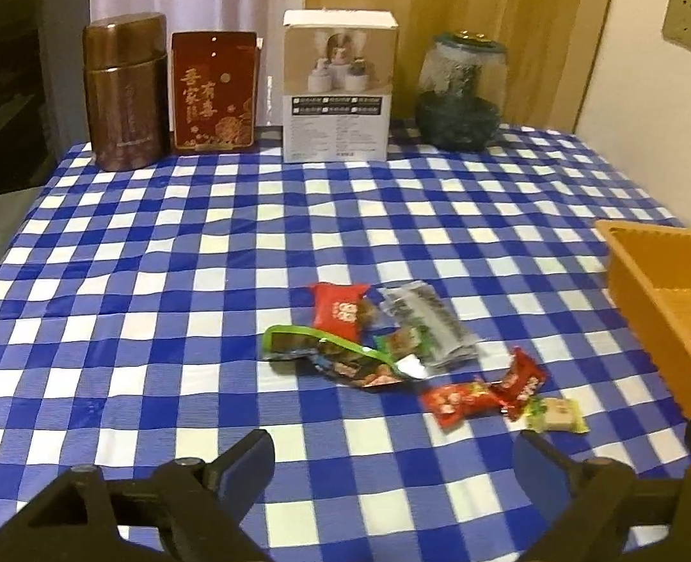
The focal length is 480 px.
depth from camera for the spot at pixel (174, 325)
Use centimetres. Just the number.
36.7
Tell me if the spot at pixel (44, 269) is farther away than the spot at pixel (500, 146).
No.
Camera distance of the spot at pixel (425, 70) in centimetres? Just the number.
62.5
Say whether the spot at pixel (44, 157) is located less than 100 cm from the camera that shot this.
Yes.
